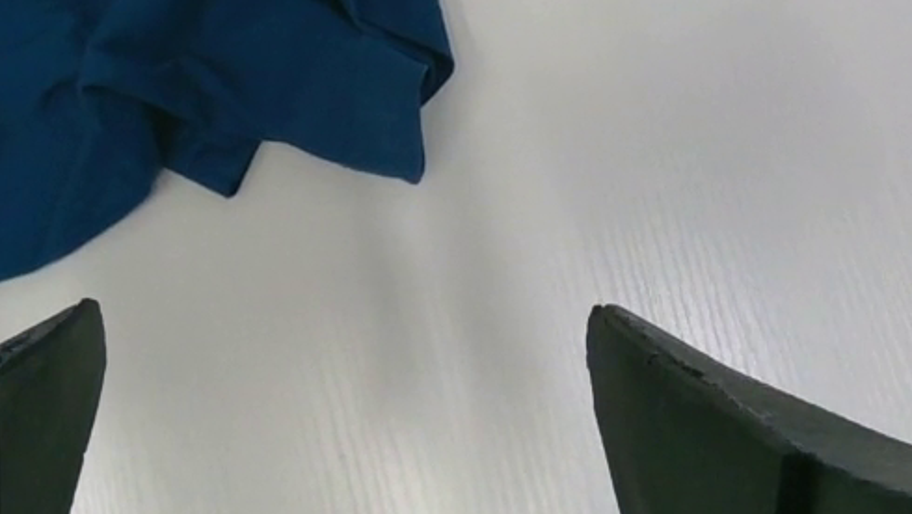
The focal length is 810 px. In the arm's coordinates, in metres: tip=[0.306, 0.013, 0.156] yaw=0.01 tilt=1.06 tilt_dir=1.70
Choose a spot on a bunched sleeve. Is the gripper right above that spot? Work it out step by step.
Bunched sleeve: pixel (339, 38)
Where the gripper would land: (428, 339)
Error right in the image ≈ -0.033 m
Error up in the image ≈ 0.113 m
Image right, in the arm's axes = (cos(yaw), sin(yaw)) = (cos(0.01), sin(0.01)) = (1.000, 0.010)
Image up, in the arm's axes = (-sin(yaw), cos(yaw)) = (-0.010, 1.000)
Move = error right · image right + error up · image up = -0.033 · (1.000, 0.010) + 0.113 · (-0.010, 1.000) = (-0.034, 0.113) m
Target = tip + move = (0.306, 0.013) + (-0.034, 0.113) = (0.272, 0.126) m
Length of the move = √((-0.034)² + 0.113²) = 0.118 m
Lined up (within 0.02 m)? 0.118 ≥ 0.02, so no
